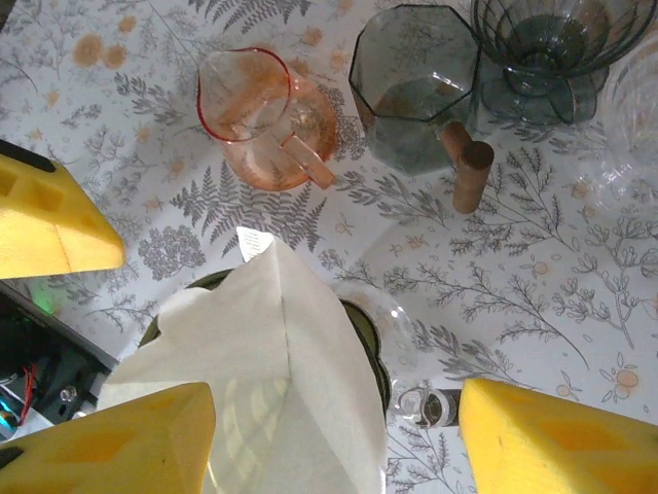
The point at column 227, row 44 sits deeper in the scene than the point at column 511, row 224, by 91 millimeters.
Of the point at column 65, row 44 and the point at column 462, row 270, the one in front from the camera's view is the point at column 462, row 270.
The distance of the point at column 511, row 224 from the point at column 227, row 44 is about 323 millimeters.
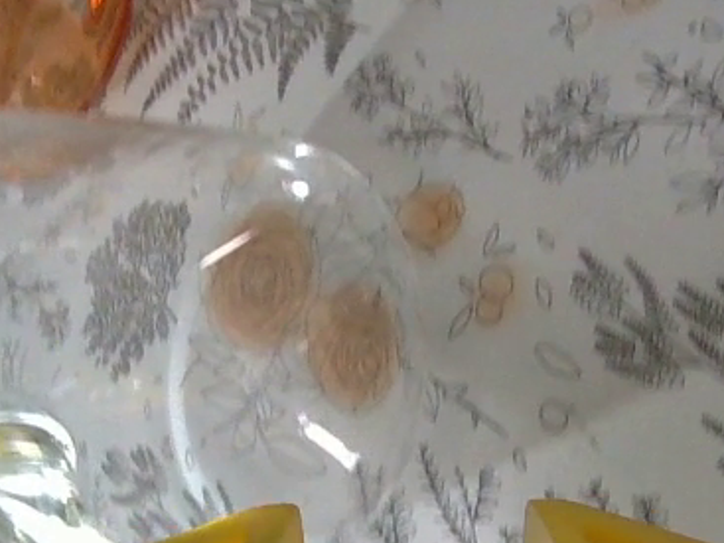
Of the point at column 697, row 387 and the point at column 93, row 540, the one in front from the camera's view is the point at column 697, row 387.
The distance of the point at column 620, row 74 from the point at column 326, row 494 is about 120 millimeters.
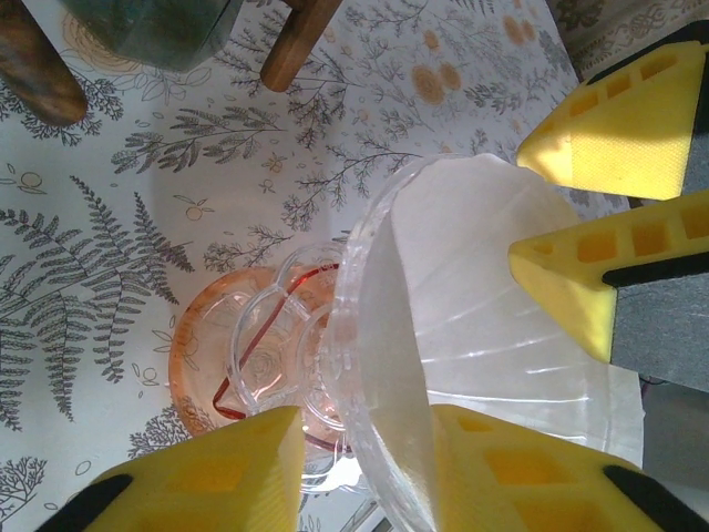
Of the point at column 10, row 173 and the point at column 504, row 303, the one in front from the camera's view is the point at column 504, row 303.
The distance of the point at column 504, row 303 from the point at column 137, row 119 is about 210 millimeters.
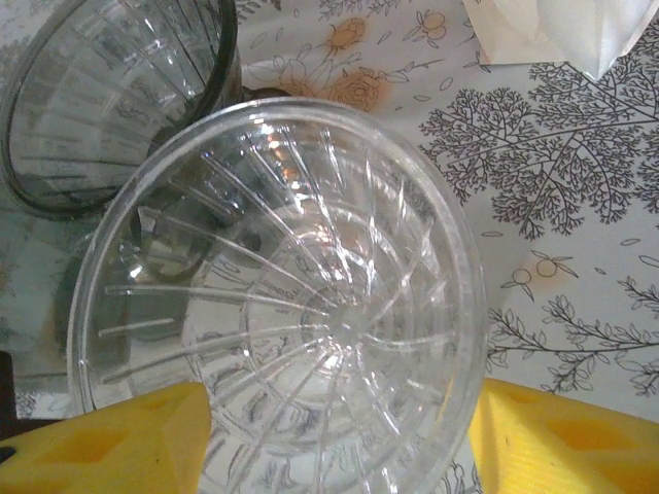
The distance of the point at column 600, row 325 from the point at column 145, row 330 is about 178 millimeters.
